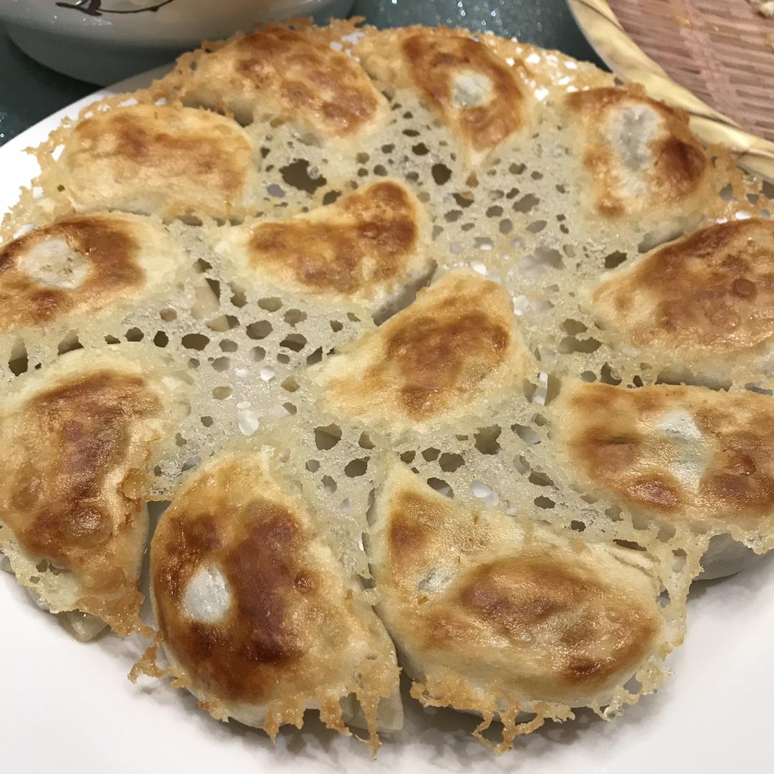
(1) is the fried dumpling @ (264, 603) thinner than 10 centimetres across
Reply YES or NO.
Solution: YES
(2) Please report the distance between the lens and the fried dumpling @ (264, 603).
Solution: 30.5 centimetres
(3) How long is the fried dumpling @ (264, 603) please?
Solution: 8.0 centimetres
